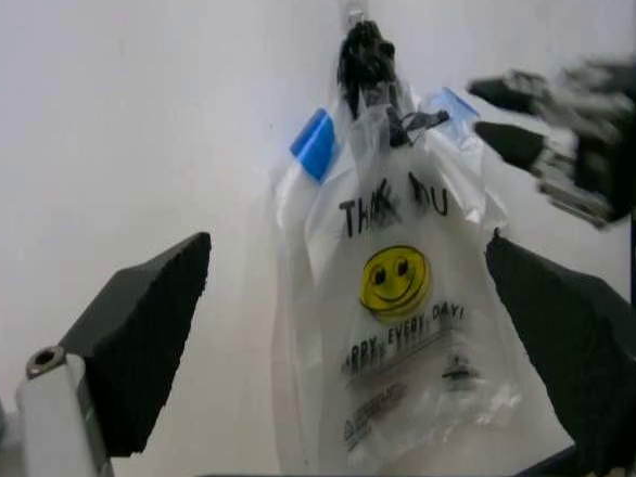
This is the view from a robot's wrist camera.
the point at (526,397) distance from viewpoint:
0.603 meters
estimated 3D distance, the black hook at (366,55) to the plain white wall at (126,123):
0.288 meters
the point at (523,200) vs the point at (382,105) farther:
the point at (523,200)
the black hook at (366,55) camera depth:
0.431 meters
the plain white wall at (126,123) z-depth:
0.400 meters
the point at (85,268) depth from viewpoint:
0.401 meters
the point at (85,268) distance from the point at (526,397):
0.687 meters
